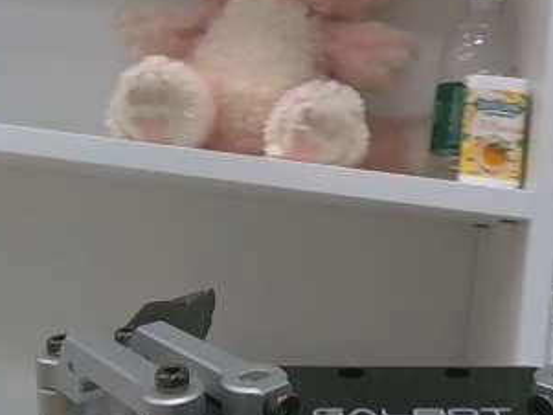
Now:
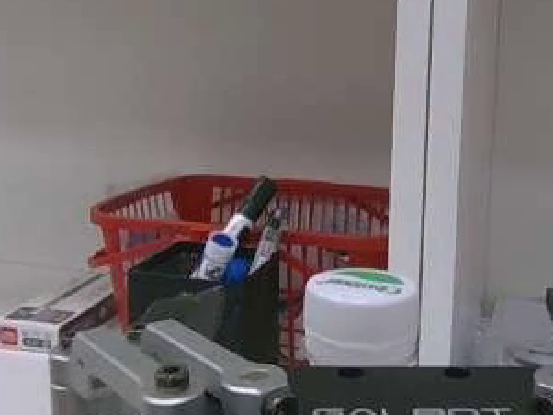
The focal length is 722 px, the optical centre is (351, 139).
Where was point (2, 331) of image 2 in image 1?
out of view
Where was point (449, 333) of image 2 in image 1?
out of view
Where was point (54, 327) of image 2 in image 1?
out of view
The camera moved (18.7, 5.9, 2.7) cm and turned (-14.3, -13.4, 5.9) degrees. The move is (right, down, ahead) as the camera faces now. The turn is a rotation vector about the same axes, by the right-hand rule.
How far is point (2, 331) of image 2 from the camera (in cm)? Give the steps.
Match in image 1: out of view, so can't triangulate
Depth ≈ 55.8 cm
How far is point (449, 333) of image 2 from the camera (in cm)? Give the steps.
Match in image 1: out of view, so can't triangulate
Depth ≈ 40.5 cm
